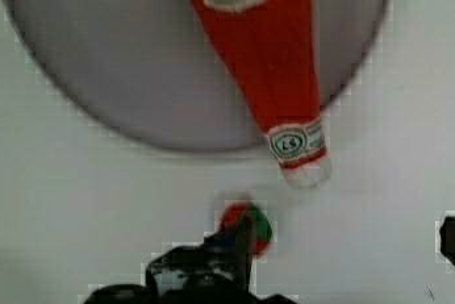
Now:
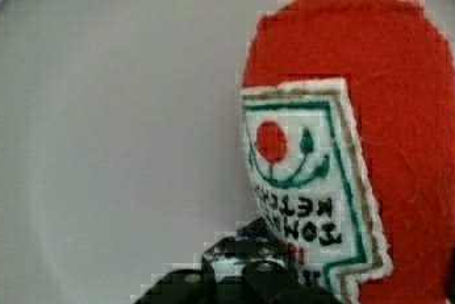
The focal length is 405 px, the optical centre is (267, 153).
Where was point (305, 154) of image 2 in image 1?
out of view
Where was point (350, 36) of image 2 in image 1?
out of view
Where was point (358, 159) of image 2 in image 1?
out of view
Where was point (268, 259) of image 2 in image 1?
on the gripper
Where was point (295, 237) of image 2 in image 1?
moved
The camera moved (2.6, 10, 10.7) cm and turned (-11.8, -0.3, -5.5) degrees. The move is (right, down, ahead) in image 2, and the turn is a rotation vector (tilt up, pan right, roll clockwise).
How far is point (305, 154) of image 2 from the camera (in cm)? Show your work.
Match in image 1: out of view, so can't triangulate
Depth ≈ 12.1 cm
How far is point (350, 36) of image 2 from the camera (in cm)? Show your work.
Match in image 1: out of view, so can't triangulate
Depth ≈ 11.3 cm
